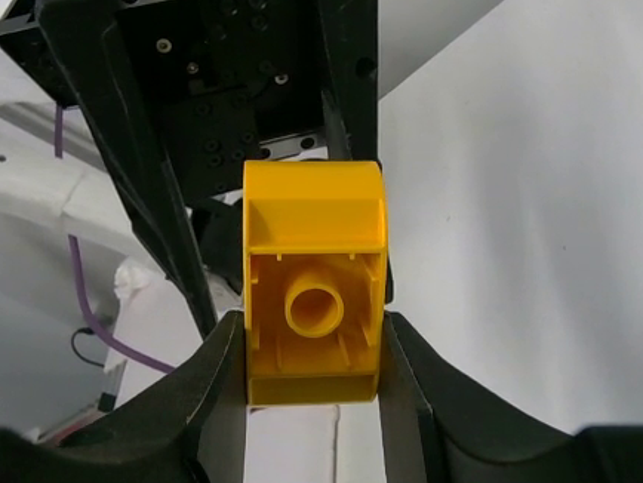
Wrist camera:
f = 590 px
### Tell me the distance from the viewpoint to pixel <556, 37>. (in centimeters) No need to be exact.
The camera is 51 centimeters from pixel <556, 37>.

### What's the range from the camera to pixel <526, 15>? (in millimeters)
Pixel <526, 15> sits about 554 millimeters away.

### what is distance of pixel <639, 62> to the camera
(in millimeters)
Somewhere near 426 millimeters.

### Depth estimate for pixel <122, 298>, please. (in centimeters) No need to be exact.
Pixel <122, 298> sits about 106 centimeters away.

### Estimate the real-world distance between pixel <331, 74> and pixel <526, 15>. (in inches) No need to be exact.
Close to 17 inches.

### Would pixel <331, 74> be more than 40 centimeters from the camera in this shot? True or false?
False

